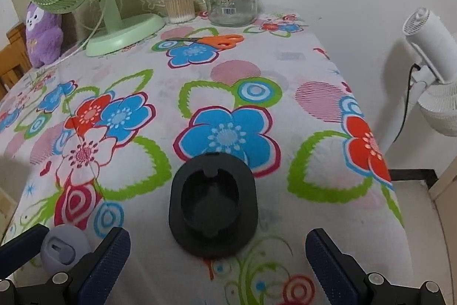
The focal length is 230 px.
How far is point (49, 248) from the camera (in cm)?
11.3
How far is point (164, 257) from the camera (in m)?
0.126
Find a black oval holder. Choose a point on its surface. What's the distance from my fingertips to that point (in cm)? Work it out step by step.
Where the fingertips would meet: at (219, 230), depth ≈ 12.9 cm
Black oval holder: at (214, 205), depth ≈ 13.3 cm
Ahead = object depth - fingertip depth = 13.3 - 12.9 = 0.4 cm
Right of the fingertips ≈ -0.3 cm
Down from the fingertips ≈ -1.4 cm
Total distance = √(ahead² + right² + down²) = √(0.4² + (-0.3)² + (-1.4)²) = 1.5 cm
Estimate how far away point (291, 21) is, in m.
0.338
